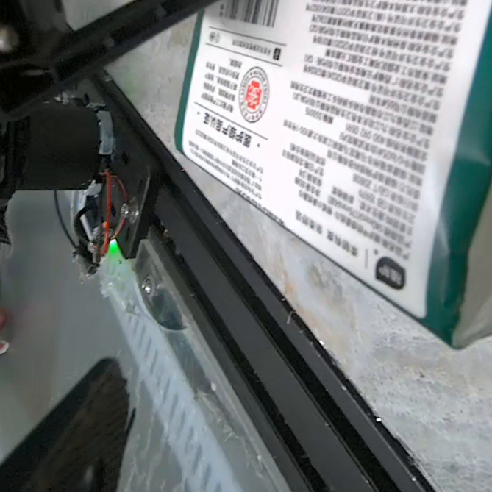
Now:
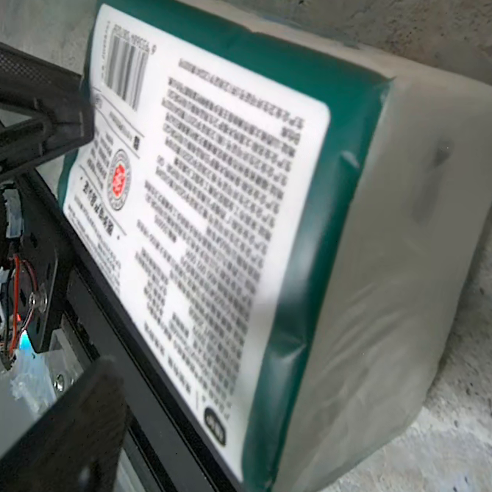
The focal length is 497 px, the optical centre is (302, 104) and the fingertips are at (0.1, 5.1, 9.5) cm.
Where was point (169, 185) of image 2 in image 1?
[321, 75]
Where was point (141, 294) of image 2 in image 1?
[291, 185]
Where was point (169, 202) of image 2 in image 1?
[322, 91]
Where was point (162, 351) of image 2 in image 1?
[319, 229]
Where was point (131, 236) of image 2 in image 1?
[275, 138]
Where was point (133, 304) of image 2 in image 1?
[280, 198]
